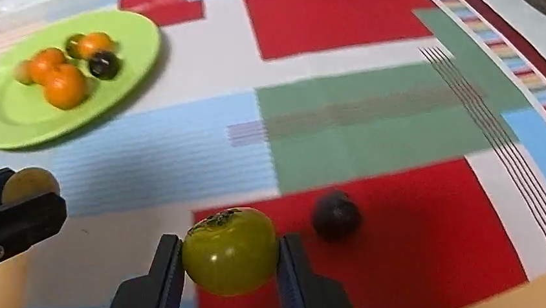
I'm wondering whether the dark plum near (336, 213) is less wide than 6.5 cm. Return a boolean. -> true
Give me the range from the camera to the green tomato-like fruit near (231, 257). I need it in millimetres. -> 109 mm
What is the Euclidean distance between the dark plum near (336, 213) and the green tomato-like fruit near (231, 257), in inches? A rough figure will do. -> 4 in
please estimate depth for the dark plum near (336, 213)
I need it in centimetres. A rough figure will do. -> 20 cm
